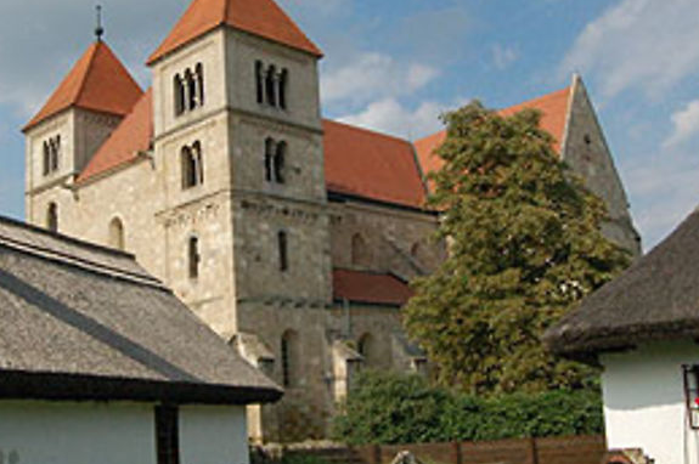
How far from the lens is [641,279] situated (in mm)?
18215

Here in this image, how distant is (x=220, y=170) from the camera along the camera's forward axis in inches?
1469

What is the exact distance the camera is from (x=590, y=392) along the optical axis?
84.8 ft

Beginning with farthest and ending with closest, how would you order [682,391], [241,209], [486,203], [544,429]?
[241,209]
[486,203]
[544,429]
[682,391]

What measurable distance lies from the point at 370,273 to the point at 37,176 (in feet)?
53.9

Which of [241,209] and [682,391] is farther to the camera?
[241,209]

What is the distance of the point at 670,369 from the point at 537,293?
1168cm

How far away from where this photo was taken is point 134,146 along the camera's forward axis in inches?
1686

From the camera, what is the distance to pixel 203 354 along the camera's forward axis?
65.1ft

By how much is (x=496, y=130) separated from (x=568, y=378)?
8031 mm

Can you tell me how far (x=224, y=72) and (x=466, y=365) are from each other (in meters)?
14.6

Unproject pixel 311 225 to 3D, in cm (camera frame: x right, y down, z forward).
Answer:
(-143, -26, 3965)

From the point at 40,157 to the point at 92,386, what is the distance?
1402 inches

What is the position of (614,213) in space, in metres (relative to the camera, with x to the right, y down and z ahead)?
(11.86, -0.86, 47.98)

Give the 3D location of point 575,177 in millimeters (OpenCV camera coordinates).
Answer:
(7035, -1697, 33258)

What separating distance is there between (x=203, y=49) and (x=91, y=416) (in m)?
24.8

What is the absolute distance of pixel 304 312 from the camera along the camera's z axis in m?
38.2

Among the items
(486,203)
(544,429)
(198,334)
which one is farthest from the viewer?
(486,203)

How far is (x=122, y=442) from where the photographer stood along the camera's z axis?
16566 millimetres

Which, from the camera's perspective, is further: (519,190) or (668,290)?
(519,190)

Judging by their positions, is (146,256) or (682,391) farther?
(146,256)

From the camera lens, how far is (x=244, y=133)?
125 ft

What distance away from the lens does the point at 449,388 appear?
30.1 m
